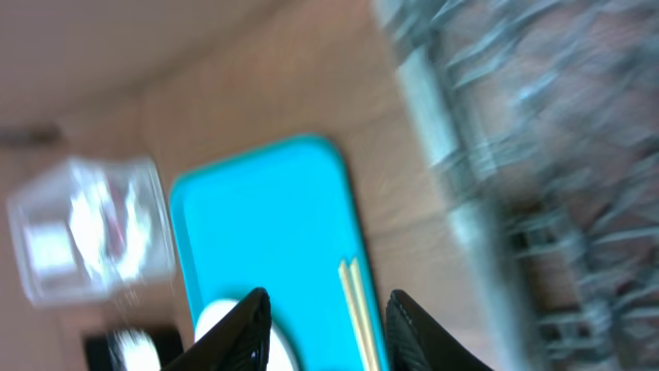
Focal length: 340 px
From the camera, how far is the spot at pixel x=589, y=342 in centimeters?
24.4
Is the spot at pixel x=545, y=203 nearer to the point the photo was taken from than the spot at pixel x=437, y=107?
Yes.
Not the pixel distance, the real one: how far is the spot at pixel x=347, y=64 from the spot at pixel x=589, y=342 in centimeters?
30.9
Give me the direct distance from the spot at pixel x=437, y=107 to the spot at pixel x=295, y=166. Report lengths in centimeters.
16.6
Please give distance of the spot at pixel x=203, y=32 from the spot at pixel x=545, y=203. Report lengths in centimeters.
42.5
